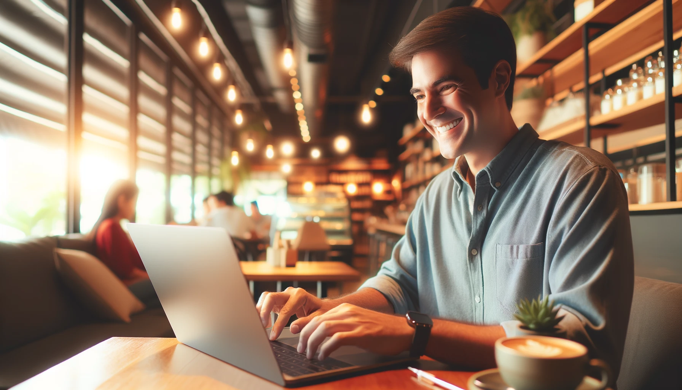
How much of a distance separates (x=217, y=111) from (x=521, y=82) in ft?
26.4

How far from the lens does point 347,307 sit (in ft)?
2.64

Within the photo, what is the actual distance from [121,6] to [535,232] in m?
5.01

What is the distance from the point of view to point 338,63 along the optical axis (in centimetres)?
933

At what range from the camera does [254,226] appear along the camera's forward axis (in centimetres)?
773

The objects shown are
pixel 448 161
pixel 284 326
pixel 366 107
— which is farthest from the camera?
pixel 366 107

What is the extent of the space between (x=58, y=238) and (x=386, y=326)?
285cm

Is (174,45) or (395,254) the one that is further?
(174,45)

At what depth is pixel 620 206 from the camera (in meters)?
0.87

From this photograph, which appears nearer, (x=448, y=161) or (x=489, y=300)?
(x=489, y=300)

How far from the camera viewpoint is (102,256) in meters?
3.25

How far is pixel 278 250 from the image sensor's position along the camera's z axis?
130 inches

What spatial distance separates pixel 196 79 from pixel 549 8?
6.31 m

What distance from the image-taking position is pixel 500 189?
1.16 metres

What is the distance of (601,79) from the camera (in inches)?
120

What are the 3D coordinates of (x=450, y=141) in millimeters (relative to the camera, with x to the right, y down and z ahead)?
(301, -146, 1195)

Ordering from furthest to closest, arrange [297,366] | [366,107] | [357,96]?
[357,96] > [366,107] > [297,366]

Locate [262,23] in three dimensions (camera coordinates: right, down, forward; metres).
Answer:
(-0.98, -2.14, 5.42)

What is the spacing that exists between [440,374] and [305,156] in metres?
13.6

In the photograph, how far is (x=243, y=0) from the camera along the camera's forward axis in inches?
221

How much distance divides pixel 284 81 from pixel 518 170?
7.25m

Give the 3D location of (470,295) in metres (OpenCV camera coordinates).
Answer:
(0.35, 0.27, 1.18)
